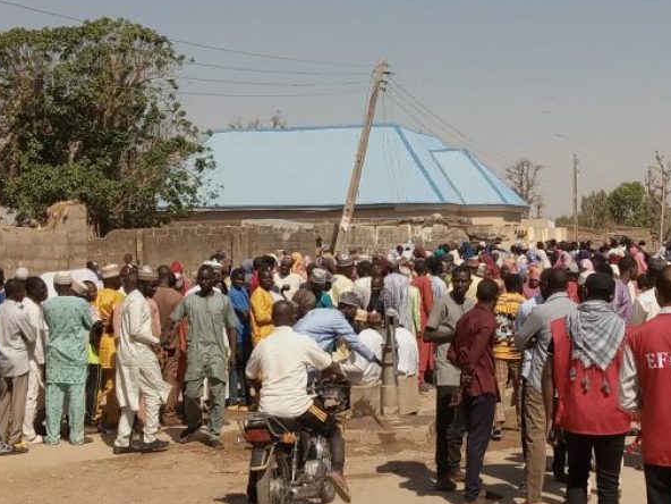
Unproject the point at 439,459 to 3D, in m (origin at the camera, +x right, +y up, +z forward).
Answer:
(0.85, -1.69, 9.28)

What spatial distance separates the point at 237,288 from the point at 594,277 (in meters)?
7.06

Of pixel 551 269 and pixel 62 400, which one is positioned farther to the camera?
pixel 62 400

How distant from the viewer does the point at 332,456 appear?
8684 mm

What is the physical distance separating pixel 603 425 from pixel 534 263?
1015cm

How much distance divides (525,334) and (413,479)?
2.44 metres

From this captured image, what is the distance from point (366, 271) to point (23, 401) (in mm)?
4761

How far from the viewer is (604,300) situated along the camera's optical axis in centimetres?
684

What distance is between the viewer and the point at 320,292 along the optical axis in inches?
491

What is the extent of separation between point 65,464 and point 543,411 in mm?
5136

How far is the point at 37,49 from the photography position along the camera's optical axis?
32619 mm

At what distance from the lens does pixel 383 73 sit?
3030 cm

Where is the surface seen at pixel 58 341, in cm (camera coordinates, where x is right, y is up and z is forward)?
(-269, -87, 1154)

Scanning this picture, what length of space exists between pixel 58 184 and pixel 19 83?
2975 millimetres

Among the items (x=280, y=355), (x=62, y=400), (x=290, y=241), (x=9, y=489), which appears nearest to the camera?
(x=280, y=355)

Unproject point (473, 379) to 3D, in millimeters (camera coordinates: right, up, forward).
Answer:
(1042, -969, 8586)

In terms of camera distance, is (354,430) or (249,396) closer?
(354,430)

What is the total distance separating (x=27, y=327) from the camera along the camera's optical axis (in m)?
11.4

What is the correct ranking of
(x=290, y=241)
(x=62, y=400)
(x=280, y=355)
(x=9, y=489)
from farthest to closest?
(x=290, y=241)
(x=62, y=400)
(x=9, y=489)
(x=280, y=355)

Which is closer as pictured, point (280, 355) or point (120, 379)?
point (280, 355)

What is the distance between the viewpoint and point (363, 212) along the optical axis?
5113 cm

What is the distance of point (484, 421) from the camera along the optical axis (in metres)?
8.58

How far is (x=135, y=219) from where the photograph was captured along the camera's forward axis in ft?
116
